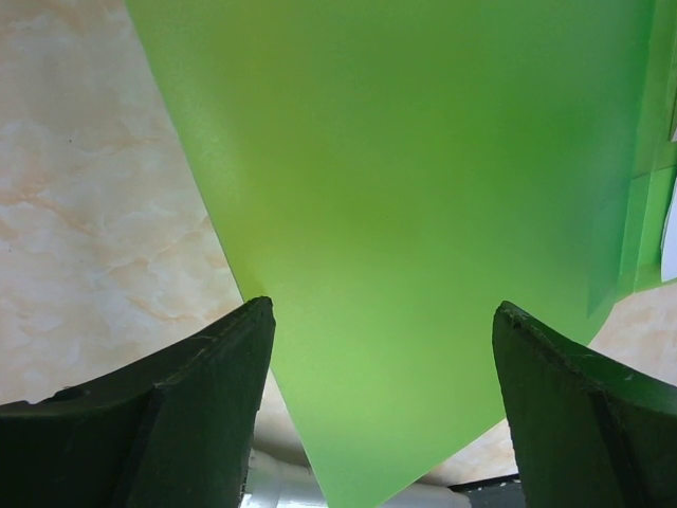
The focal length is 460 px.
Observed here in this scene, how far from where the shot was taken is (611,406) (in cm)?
6.8

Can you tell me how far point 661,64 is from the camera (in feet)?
0.75

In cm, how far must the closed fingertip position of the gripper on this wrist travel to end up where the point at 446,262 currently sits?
12.3

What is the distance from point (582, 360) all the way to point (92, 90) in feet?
0.66

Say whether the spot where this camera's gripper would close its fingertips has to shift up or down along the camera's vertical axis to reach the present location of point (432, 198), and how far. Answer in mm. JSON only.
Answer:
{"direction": "up", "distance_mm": 49}

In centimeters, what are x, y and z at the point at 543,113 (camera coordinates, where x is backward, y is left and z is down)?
(-23.2, -10.8, -7.4)

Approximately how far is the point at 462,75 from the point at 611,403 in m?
0.18

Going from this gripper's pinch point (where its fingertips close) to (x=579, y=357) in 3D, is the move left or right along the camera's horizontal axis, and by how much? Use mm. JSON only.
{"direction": "right", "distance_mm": 37}

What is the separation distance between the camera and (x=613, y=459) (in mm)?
68

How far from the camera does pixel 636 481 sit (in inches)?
2.40

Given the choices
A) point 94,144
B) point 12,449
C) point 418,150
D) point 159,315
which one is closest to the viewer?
point 12,449

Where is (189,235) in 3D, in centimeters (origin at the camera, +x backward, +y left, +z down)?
(-22.9, 7.2, -0.9)

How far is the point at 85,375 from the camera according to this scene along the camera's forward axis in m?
0.26

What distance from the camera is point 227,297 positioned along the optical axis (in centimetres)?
25.1

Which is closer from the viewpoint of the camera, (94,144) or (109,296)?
(94,144)

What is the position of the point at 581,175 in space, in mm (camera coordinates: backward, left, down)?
(-254, -142, -46)

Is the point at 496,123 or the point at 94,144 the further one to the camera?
the point at 496,123

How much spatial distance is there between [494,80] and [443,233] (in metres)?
0.08

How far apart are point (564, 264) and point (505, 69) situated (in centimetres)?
13.5

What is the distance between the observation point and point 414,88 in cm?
20.8

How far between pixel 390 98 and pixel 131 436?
17.6cm

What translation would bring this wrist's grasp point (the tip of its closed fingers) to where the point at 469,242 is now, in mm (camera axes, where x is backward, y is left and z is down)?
(-110, -62, -26)

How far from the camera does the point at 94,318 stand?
0.24 m

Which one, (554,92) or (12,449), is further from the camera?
(554,92)

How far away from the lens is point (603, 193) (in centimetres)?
26.3

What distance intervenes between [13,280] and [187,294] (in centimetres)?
7.6

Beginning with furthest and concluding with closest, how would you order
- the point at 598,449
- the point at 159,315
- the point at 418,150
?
1. the point at 159,315
2. the point at 418,150
3. the point at 598,449
